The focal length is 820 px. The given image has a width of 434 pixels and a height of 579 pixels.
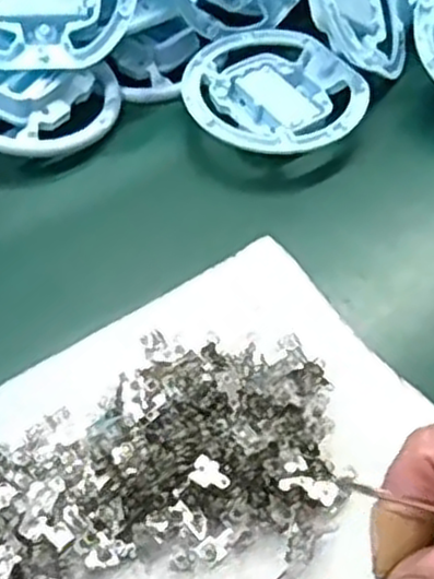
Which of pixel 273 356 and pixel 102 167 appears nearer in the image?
pixel 273 356

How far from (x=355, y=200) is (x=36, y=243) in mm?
181

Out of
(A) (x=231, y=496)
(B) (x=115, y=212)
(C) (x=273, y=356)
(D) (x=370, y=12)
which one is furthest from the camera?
(D) (x=370, y=12)

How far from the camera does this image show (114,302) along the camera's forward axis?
0.440 metres

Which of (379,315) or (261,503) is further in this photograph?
(379,315)

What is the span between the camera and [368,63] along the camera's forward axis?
50.5cm

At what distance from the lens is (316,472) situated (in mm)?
334

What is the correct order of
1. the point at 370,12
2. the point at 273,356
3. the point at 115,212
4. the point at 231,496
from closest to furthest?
1. the point at 231,496
2. the point at 273,356
3. the point at 115,212
4. the point at 370,12

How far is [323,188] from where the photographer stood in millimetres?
476

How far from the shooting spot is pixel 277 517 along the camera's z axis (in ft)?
1.070

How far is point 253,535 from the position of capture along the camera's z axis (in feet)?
1.061

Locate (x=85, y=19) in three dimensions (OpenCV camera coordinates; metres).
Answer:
(-0.077, -0.157, 0.479)

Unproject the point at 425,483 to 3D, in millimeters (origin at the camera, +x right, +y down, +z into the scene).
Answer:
(59, 55, 231)

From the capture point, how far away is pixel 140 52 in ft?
1.683

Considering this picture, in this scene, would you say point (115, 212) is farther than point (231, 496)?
Yes

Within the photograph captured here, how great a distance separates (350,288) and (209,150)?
129mm

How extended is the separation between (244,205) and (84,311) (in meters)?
0.111

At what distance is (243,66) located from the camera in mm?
514

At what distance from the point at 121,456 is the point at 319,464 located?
0.082 metres

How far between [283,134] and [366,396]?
0.563 feet

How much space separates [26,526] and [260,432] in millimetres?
102

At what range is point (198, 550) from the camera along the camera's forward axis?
32.1 cm

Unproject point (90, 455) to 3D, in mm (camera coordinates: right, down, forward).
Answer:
(-54, 70, 340)
